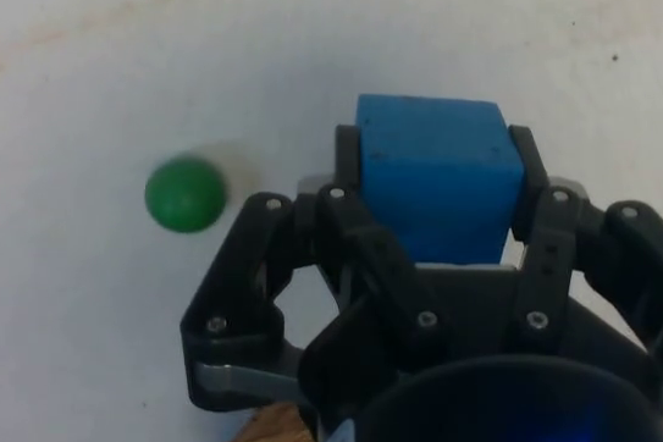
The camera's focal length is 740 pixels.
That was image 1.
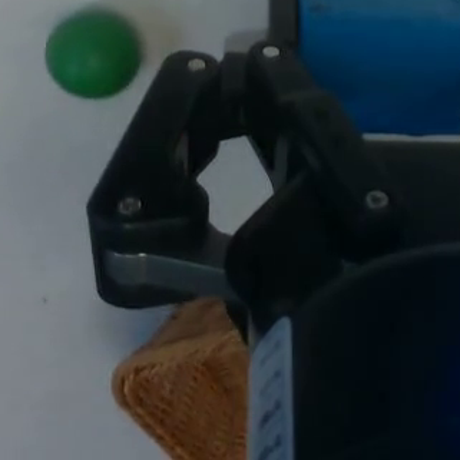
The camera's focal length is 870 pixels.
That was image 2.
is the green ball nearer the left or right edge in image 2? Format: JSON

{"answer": "left"}

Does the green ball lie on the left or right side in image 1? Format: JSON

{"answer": "left"}

